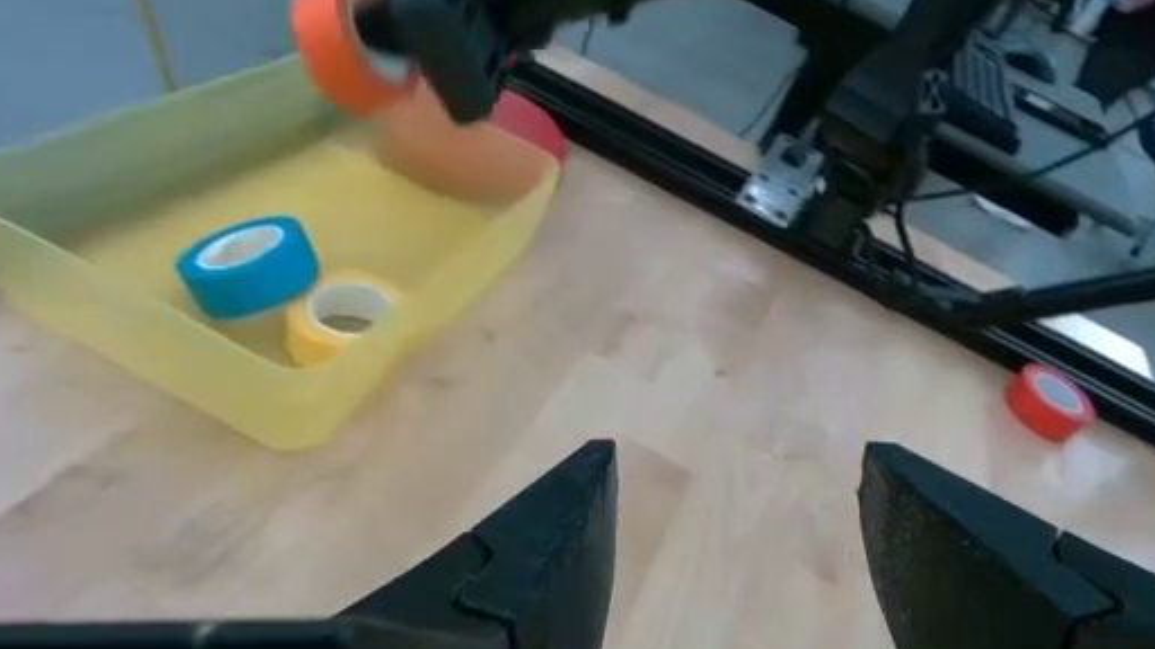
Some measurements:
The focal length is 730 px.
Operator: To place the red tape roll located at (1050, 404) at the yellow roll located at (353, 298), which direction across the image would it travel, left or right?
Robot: left
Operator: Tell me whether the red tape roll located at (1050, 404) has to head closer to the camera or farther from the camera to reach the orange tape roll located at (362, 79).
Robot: closer
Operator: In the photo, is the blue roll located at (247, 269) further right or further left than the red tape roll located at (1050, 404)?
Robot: left
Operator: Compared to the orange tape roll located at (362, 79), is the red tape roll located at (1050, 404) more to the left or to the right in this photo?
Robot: right
